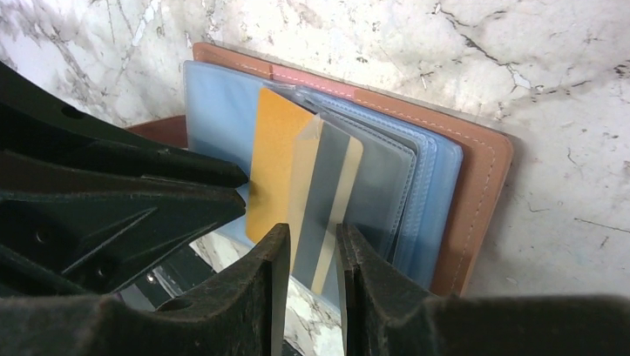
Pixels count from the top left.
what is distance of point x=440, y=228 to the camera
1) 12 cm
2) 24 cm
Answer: 1)
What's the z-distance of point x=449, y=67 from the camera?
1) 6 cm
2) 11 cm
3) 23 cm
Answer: 2)
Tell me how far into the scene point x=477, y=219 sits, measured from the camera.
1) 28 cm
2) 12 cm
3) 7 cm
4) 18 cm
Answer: 2)
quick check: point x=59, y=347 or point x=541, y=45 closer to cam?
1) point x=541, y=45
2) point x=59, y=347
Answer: 2)
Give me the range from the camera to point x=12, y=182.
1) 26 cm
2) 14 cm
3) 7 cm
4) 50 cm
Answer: 2)
